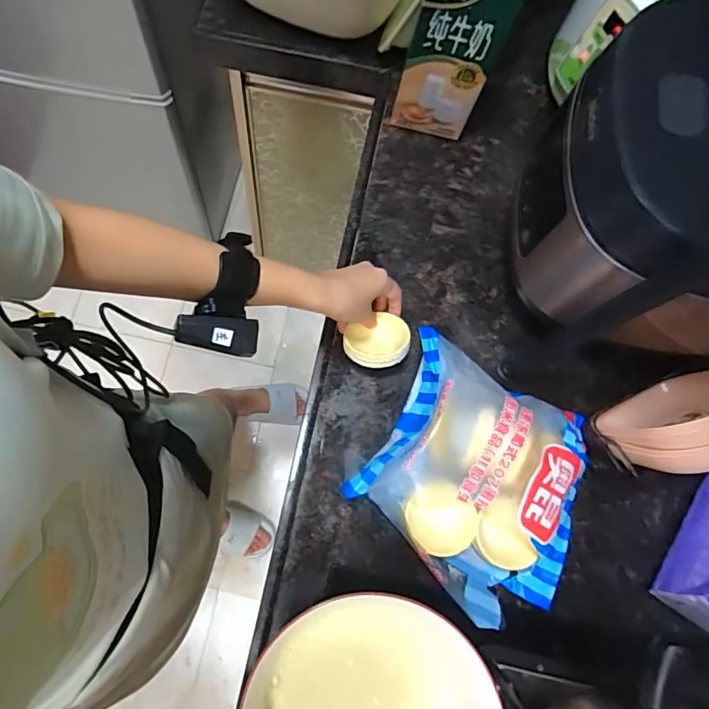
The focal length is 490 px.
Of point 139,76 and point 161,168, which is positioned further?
point 161,168

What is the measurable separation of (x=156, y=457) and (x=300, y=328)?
0.90 m

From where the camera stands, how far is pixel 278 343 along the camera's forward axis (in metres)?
1.28

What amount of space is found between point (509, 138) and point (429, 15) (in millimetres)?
202

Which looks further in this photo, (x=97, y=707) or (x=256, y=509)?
(x=256, y=509)

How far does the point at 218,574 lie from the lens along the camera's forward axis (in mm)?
1153

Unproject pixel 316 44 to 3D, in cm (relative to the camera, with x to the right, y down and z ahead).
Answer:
(-5.4, -39.4, 64.2)

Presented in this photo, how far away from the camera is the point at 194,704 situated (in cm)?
113.6

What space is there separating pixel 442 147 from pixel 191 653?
1215 millimetres

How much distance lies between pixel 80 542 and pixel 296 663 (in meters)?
0.26

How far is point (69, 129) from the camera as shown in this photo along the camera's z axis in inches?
32.37

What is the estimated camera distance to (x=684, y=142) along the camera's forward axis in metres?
0.40

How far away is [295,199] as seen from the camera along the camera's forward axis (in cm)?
98.7

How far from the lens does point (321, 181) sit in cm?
92.5

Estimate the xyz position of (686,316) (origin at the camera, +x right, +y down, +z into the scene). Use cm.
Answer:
(30.6, -3.3, 50.0)

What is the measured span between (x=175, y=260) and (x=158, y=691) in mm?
1278

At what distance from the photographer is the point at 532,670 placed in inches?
19.03

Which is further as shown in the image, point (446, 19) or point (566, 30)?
point (566, 30)

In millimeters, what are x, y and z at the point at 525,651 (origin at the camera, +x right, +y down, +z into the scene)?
(164, 292, 489)

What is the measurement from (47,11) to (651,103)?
0.79 metres

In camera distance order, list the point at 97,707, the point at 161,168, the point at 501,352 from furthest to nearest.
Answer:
the point at 161,168, the point at 501,352, the point at 97,707

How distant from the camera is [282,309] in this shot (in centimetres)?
128.1

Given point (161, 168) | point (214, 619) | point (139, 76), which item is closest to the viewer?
point (139, 76)
